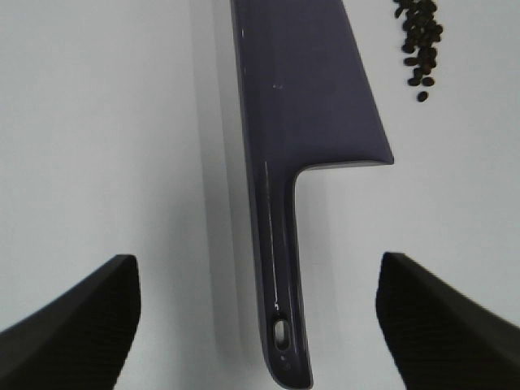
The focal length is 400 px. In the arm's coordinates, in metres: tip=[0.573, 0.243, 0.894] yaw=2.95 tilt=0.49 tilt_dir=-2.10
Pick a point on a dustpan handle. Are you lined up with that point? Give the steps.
Dustpan handle: at (280, 269)
Spot straight below the gripper: (211, 244)
Error right in the picture ≈ 0.048 m
Error up in the picture ≈ -0.017 m
Picture right, in the arm's axes = (cos(yaw), sin(yaw)) = (cos(2.95), sin(2.95)) = (-0.982, 0.190)
Picture up, in the arm's axes = (-sin(yaw), cos(yaw)) = (-0.190, -0.982)
Move = error right * picture right + error up * picture up = 0.048 * (-0.982, 0.190) + (-0.017) * (-0.190, -0.982) = (-0.044, 0.026) m
New position = tip + move = (0.573, 0.243) + (-0.044, 0.026) = (0.529, 0.269) m
Length of the move = sqrt((-0.044)^2 + 0.026^2) = 0.051 m
Lined up (within 0.02 m)? 0.051 >= 0.02, so no
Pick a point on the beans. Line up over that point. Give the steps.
Beans: at (420, 41)
Spot straight below the gripper: (211, 244)
Error right in the picture ≈ 0.168 m
Error up in the picture ≈ 0.167 m
Picture right, in the arm's axes = (cos(yaw), sin(yaw)) = (cos(2.95), sin(2.95)) = (-0.982, 0.190)
Picture up, in the arm's axes = (-sin(yaw), cos(yaw)) = (-0.190, -0.982)
Move = error right * picture right + error up * picture up = 0.168 * (-0.982, 0.190) + 0.167 * (-0.190, -0.982) = (-0.197, -0.132) m
New position = tip + move = (0.573, 0.243) + (-0.197, -0.132) = (0.376, 0.111) m
Length of the move = sqrt((-0.197)^2 + (-0.132)^2) = 0.237 m
Lined up to begin with (within 0.02 m)? 0.237 >= 0.02, so no
